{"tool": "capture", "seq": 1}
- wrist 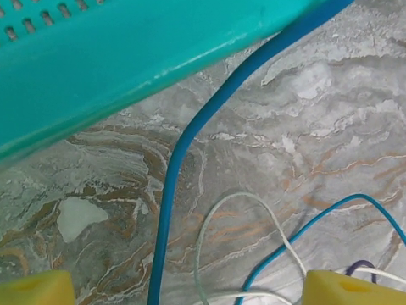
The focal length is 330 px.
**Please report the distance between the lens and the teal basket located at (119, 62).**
5.0 cm

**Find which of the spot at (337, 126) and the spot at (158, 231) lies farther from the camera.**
the spot at (337, 126)

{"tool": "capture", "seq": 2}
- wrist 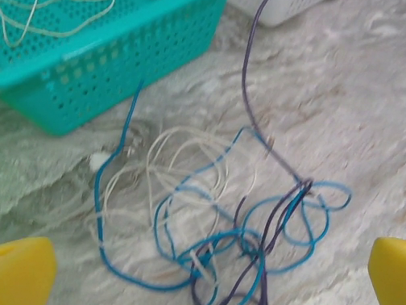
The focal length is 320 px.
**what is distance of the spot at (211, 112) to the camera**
30.3 cm

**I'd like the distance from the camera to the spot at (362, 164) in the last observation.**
26.8 cm

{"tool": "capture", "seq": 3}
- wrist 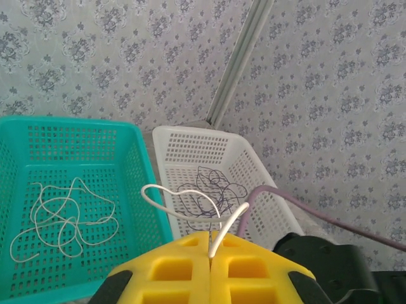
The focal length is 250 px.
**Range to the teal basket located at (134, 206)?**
48.8 cm

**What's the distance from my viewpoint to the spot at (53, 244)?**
41.4 cm

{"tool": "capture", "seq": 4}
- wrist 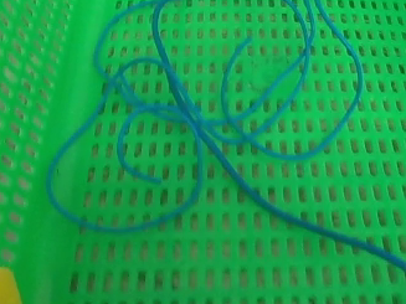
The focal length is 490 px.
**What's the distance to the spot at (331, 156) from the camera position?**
21.9 cm

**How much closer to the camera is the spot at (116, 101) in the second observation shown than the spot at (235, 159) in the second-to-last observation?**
39.6 cm

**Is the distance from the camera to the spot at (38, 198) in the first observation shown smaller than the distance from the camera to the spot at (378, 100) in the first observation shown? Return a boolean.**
true

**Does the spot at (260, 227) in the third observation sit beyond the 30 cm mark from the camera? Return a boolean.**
true

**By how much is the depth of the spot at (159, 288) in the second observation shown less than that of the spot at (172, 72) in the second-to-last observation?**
47.3 cm

